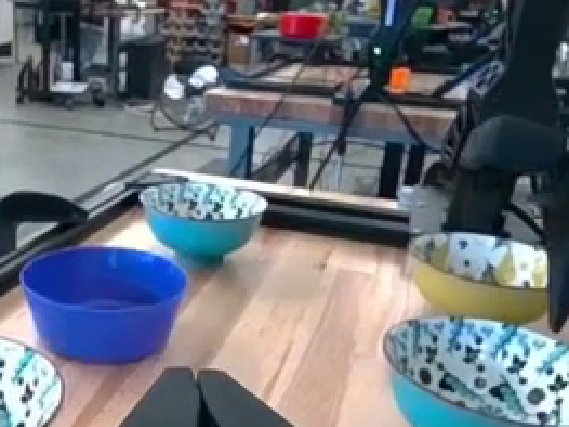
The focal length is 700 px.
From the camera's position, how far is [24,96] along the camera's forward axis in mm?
5359

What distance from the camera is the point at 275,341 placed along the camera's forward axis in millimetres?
516

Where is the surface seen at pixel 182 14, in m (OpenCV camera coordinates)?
(-0.706, -1.339, 4.851)

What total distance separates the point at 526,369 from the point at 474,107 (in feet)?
1.077

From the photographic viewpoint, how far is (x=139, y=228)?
0.717 m

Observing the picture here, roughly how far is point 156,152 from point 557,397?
171.24 inches

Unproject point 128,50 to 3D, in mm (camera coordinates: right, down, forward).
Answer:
(-1136, -1172, 5086)

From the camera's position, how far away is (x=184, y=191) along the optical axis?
71.4cm

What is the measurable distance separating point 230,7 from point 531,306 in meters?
4.474

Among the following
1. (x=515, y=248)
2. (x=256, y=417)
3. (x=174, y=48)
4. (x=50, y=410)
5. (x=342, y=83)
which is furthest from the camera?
(x=174, y=48)

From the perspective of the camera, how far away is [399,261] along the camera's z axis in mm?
718

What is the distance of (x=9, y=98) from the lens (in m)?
5.386

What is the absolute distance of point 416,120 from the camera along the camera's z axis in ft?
5.651

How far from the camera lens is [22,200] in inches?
25.47

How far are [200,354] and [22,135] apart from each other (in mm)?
4730

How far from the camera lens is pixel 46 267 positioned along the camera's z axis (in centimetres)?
49.2

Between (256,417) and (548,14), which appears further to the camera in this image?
(548,14)

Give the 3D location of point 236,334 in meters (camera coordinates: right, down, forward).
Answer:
(-0.036, 0.090, 0.520)

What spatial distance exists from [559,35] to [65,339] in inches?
19.09

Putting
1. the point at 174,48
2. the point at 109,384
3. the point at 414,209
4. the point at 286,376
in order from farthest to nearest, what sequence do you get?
the point at 174,48, the point at 414,209, the point at 286,376, the point at 109,384

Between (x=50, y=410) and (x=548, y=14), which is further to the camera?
(x=548, y=14)
